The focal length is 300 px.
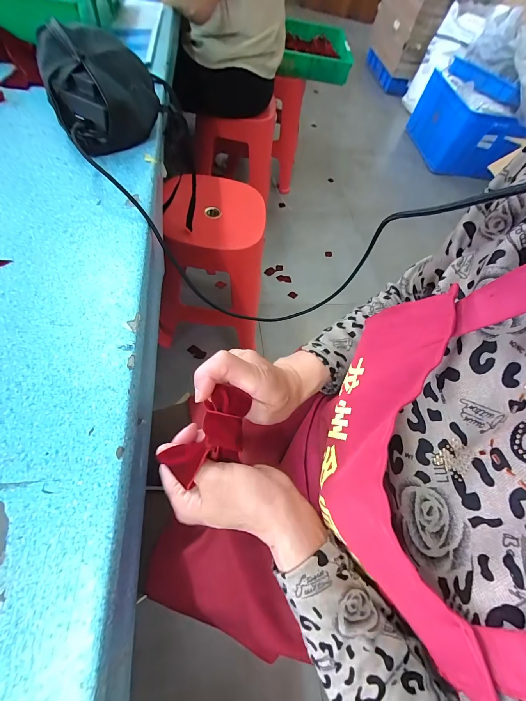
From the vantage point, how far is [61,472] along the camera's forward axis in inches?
9.34

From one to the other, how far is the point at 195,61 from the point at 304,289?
2.815 feet

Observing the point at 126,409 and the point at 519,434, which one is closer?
the point at 519,434

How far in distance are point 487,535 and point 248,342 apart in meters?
1.003

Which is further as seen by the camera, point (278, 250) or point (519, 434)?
point (278, 250)

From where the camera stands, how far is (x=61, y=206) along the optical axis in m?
0.368

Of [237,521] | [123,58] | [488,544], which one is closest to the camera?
[488,544]

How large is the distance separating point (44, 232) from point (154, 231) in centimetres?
12.2

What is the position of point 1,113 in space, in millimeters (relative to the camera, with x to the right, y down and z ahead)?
(-383, -348, 434)

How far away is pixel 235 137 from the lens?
45.89 inches

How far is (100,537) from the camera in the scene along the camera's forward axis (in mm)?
222

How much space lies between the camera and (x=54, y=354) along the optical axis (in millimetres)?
280

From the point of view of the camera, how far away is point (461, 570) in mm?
148

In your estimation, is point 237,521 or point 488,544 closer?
point 488,544

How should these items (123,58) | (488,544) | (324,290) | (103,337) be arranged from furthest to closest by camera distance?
(324,290) > (123,58) > (103,337) > (488,544)

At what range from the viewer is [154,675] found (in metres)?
0.749

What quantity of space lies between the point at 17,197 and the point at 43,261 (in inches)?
4.47

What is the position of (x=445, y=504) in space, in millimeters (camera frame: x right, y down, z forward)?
(103, 87, 168)

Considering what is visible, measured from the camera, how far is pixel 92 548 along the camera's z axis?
21.8 centimetres

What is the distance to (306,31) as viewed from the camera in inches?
54.56

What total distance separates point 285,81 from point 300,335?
105.8 cm

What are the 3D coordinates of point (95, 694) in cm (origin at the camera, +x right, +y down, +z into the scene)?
(-10.6, 21.7, 18.6)

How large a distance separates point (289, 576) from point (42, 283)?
35.7cm
